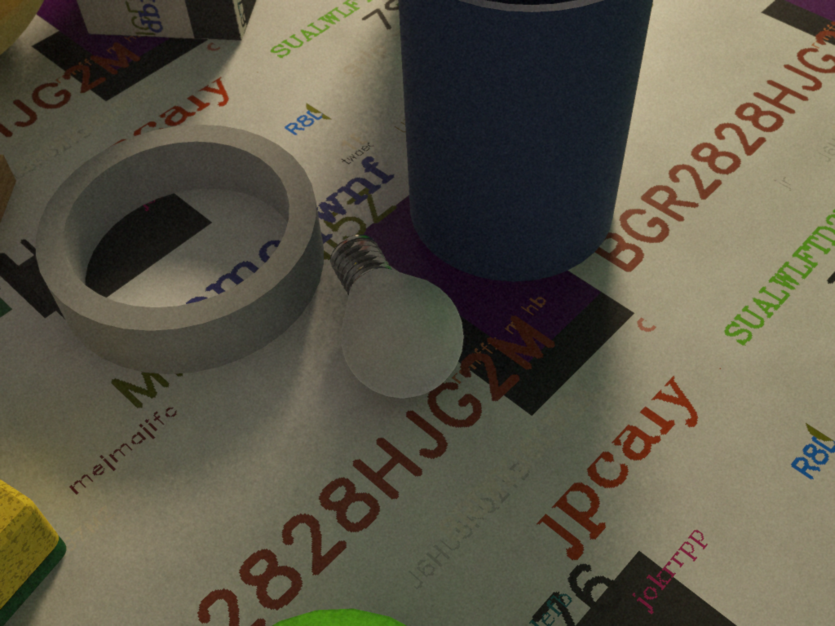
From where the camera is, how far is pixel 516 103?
273 mm

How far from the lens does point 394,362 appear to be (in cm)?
28.2

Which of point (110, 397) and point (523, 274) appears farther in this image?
point (523, 274)

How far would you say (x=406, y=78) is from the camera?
11.75 inches

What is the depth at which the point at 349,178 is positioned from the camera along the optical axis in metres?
0.37

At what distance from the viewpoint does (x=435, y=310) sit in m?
0.29

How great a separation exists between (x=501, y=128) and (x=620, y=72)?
1.48 inches

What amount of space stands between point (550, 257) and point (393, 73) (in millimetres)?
126

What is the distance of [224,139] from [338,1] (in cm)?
12.4

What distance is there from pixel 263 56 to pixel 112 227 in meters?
0.11

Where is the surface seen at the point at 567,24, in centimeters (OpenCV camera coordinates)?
(3.9, -7.6, 25.3)

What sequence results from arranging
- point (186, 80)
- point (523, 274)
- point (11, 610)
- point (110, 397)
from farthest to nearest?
point (186, 80) > point (523, 274) > point (110, 397) > point (11, 610)

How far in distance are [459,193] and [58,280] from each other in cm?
13.2

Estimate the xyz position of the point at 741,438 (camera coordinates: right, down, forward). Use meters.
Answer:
(0.099, 0.038, 0.295)

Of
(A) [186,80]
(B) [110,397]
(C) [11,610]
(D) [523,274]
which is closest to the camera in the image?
(C) [11,610]

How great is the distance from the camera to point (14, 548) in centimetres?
25.6

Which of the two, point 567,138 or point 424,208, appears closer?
point 567,138

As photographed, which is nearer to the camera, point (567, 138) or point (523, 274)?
point (567, 138)

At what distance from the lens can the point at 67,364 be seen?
320 millimetres

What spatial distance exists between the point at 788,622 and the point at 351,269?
162mm

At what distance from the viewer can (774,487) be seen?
0.935ft

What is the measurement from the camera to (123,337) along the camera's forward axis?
11.92 inches

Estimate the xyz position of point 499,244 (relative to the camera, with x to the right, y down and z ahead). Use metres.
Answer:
(0.027, -0.023, 0.321)
